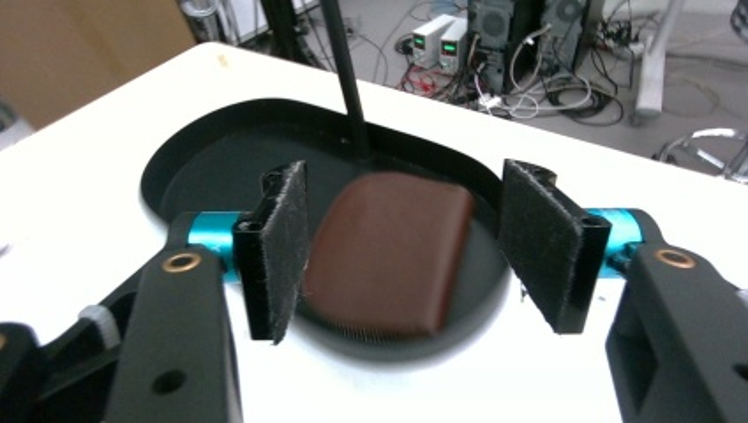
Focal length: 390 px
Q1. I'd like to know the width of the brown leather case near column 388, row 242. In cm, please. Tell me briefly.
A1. The estimated width of the brown leather case near column 388, row 242 is 8.6 centimetres.

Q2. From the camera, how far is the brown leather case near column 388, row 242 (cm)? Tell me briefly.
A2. The brown leather case near column 388, row 242 sits 22.1 centimetres from the camera.

